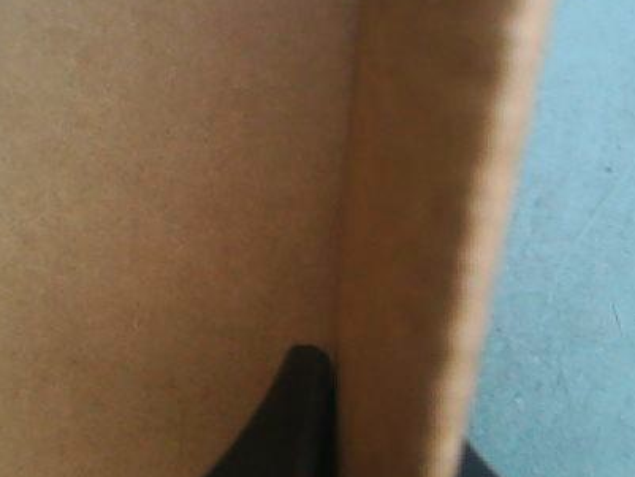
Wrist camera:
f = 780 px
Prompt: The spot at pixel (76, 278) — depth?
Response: 160 mm

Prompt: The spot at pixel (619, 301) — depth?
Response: 286 mm

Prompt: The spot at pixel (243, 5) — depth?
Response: 143 mm

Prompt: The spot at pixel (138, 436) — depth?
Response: 170 mm

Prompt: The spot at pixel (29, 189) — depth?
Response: 155 mm

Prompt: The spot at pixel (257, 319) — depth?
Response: 161 mm

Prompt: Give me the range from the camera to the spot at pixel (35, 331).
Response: 164 mm

